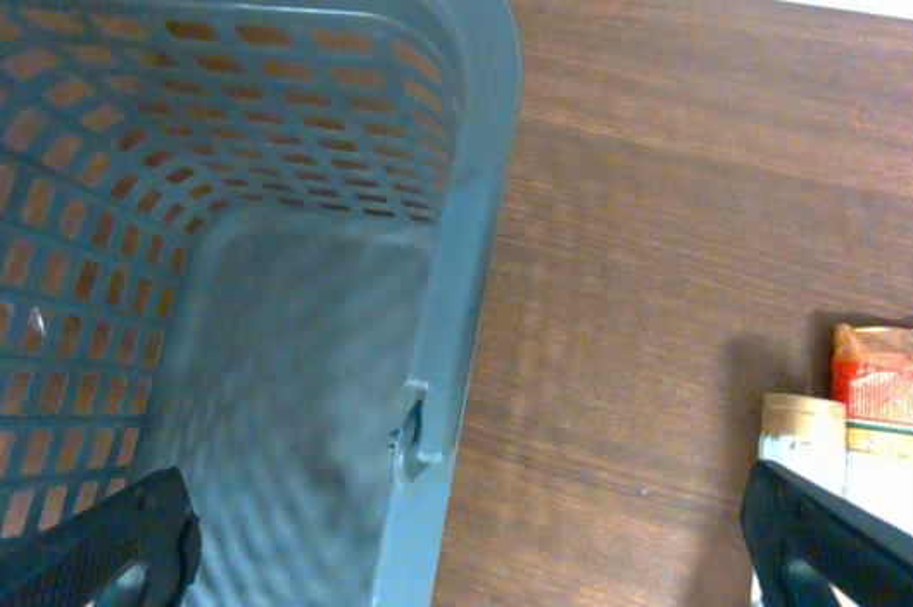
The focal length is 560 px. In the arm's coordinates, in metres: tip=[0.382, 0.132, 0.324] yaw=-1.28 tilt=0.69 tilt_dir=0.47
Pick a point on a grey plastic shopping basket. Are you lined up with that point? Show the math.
Grey plastic shopping basket: at (214, 152)
Going straight down, the gripper lands at: (534, 442)
Offset right in the image ≈ -0.196 m
Offset up in the image ≈ 0.180 m
Image right, in the arm's axes = (cos(yaw), sin(yaw)) = (cos(-1.28), sin(-1.28)) = (0.287, -0.958)
Image up, in the arm's axes = (-sin(yaw), cos(yaw)) = (0.958, 0.287)
Move = offset right * image right + offset up * image up = -0.196 * (0.287, -0.958) + 0.180 * (0.958, 0.287) = (0.116, 0.239) m
Goal = tip + move = (0.382, 0.132) + (0.116, 0.239) = (0.498, 0.371) m
Length of the move = sqrt(0.116^2 + 0.239^2) = 0.266 m
Lined up (within 0.02 m)? 0.266 >= 0.02, so no
